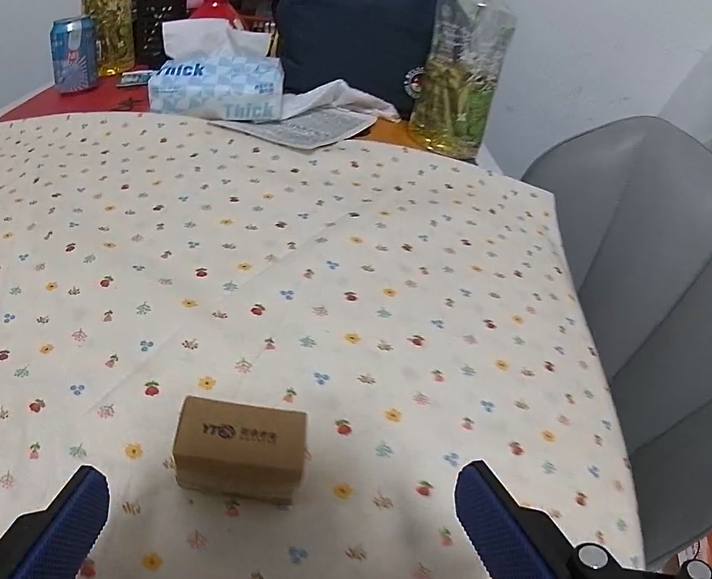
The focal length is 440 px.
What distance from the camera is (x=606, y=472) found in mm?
202

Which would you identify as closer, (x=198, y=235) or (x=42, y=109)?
(x=198, y=235)

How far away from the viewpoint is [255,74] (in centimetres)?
40.3

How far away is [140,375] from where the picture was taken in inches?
7.22

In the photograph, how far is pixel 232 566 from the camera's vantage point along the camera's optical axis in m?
0.132

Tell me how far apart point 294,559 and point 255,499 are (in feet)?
0.094

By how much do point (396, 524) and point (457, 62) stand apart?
42.7 cm

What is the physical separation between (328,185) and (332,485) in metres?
0.249

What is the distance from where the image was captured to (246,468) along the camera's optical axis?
137 mm

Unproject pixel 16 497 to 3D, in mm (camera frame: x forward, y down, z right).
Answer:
(123, 82, -134)

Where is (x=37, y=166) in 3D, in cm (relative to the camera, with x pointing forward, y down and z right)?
(30.9, -12.2, -27.8)

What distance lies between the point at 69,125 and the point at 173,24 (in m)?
0.154

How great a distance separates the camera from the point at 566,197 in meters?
0.502

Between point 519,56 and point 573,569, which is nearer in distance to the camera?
point 573,569

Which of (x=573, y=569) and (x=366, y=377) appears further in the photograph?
(x=366, y=377)

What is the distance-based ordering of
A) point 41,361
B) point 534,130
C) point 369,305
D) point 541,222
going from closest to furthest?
point 41,361, point 369,305, point 541,222, point 534,130

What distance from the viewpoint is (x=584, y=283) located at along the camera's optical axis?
0.519 meters

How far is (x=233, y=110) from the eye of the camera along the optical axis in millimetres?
409

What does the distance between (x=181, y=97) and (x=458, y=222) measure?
290mm

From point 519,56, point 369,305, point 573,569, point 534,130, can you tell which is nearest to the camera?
point 573,569

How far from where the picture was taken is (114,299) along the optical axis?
0.213 metres

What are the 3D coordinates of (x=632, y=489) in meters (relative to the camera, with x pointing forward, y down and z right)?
(0.200, 0.107, 0.168)

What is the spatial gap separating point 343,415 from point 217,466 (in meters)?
0.072
